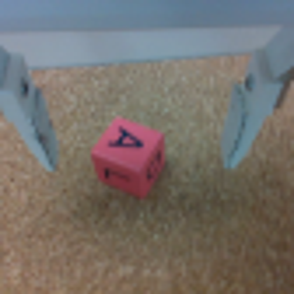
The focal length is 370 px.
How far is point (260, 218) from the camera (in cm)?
24.0
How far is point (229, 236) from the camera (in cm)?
23.3
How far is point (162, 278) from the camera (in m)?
0.218
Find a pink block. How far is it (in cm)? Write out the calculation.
Pixel: (127, 159)
Edge pixels: (115, 187), (139, 128)
Size in pixels = sqrt((139 - 115)**2 + (187 - 128)**2) = 64 px
True size ~ 4.2 cm
Depth = focal length * true size / size in pixels = 370 * 4.2 / 64 = 24.3 cm
